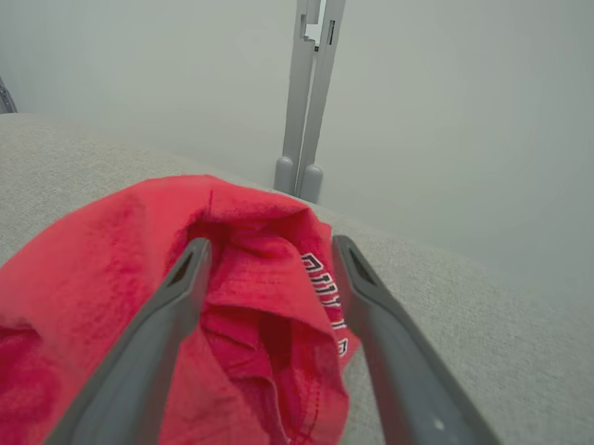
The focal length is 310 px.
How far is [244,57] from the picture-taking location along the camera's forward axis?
587mm

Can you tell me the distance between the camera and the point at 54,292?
0.393 ft

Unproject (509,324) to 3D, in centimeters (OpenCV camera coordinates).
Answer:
(16.8, 8.1, 25.9)

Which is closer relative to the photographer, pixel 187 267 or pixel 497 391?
pixel 187 267

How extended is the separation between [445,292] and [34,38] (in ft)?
3.663

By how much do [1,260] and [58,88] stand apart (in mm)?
870

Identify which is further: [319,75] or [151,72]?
[151,72]

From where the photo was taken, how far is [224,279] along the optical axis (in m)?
0.131

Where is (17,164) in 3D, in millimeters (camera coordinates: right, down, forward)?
(-334, -70, 323)

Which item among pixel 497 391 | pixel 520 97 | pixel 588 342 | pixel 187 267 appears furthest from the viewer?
pixel 520 97

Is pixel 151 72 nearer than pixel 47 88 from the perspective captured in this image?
Yes

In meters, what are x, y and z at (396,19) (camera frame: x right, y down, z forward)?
(0.150, -0.307, 0.475)

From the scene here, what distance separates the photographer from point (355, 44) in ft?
1.683

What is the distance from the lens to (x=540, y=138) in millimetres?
498

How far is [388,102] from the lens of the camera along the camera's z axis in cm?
54.7

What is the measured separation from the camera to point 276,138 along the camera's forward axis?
0.666 metres

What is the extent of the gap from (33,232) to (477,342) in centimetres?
37.7

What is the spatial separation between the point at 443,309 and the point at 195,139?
0.674 metres

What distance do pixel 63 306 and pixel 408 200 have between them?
24.25 inches

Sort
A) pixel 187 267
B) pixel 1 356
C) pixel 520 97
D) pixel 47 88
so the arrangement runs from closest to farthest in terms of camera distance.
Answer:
pixel 187 267
pixel 1 356
pixel 520 97
pixel 47 88

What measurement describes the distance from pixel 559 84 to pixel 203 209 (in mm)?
550

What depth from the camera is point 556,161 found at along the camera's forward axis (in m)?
0.507

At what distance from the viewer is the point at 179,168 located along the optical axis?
0.374m
